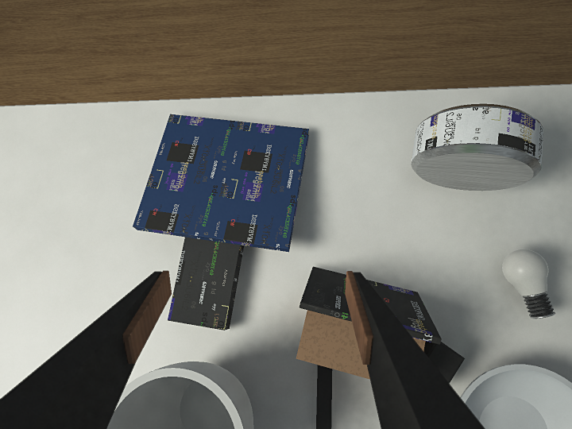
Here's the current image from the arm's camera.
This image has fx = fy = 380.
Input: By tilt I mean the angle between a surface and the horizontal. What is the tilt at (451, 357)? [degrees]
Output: 1 deg.
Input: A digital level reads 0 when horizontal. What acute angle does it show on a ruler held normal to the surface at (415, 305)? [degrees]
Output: 21 deg.
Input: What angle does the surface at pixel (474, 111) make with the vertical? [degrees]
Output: 70 deg.
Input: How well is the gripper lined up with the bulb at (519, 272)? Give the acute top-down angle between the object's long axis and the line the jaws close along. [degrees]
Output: 77 deg.
